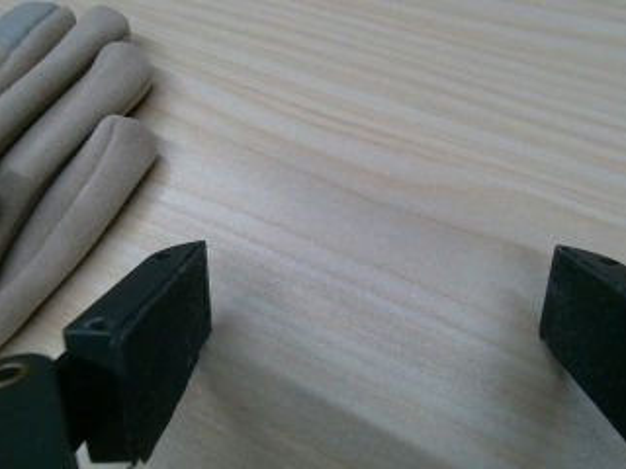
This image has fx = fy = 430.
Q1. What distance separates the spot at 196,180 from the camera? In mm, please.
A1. approx. 129 mm

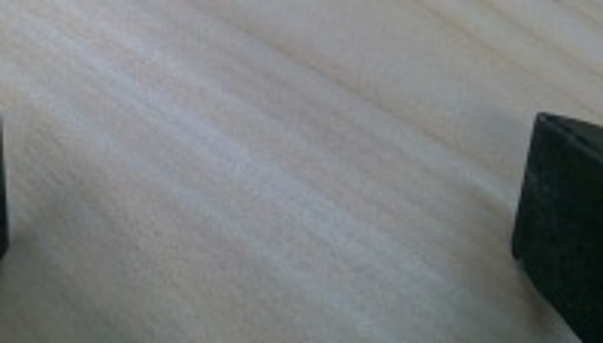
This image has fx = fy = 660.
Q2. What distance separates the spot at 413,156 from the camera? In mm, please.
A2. approx. 118 mm

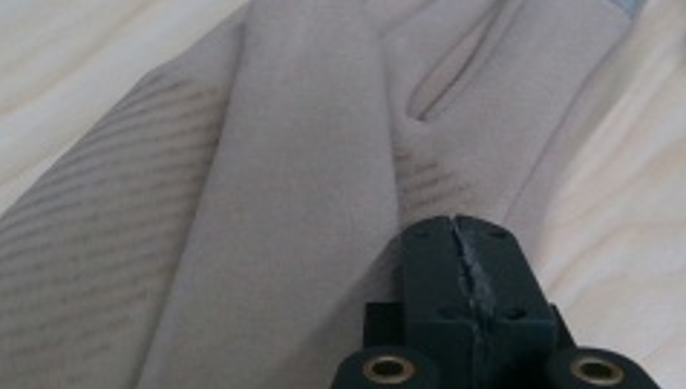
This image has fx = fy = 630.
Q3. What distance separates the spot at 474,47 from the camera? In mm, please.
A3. approx. 140 mm

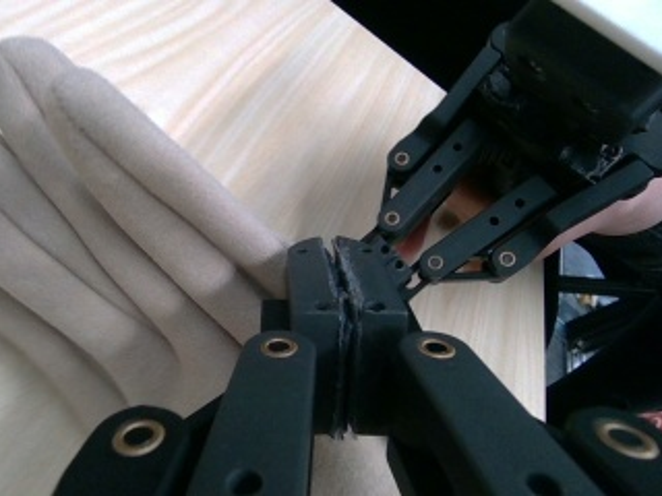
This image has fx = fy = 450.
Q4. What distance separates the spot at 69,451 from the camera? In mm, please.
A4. approx. 117 mm

